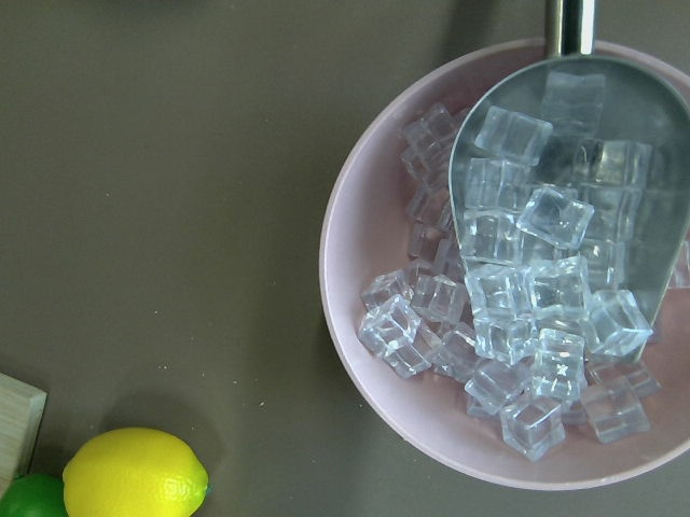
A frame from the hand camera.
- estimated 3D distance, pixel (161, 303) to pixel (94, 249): 63mm.
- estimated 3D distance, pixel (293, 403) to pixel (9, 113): 292mm.
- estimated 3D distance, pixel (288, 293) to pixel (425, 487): 159mm.
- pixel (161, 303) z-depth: 351mm.
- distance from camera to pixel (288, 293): 338mm.
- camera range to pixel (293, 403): 342mm.
